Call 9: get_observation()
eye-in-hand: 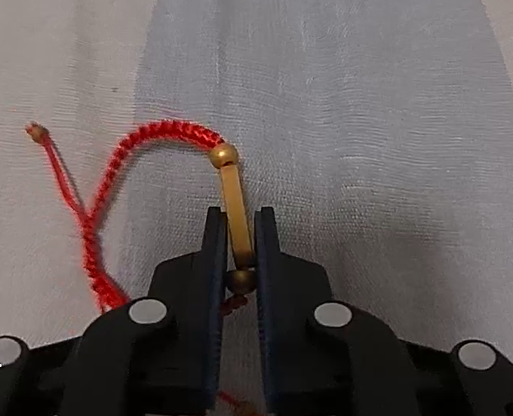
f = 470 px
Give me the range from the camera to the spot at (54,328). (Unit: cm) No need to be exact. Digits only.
14
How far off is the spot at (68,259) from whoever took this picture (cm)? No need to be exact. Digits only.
14
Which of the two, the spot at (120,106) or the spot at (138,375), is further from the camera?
spot at (120,106)
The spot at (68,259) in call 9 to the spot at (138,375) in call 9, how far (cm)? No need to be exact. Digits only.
8
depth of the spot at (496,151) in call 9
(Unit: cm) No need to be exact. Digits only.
15
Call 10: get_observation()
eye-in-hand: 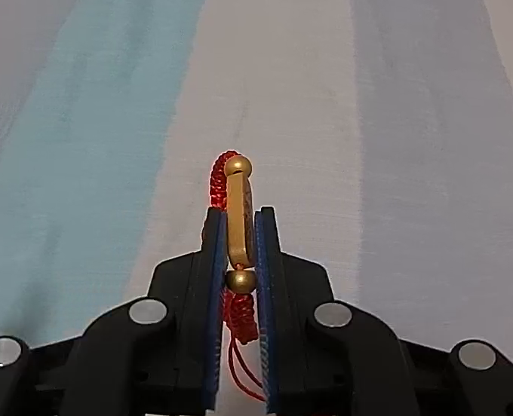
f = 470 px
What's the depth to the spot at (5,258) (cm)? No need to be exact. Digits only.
32
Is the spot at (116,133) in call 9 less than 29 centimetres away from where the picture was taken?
yes
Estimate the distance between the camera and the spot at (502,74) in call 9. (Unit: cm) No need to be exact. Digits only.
16
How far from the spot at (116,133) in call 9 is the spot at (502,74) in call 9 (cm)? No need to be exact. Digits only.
15
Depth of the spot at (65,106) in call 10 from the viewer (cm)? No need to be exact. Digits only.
37
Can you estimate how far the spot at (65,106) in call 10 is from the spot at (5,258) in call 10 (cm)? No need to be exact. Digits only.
14
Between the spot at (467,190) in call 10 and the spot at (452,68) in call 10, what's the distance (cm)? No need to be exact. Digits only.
12
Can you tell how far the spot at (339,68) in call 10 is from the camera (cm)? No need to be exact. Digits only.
37
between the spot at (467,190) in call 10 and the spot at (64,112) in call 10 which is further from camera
spot at (64,112) in call 10
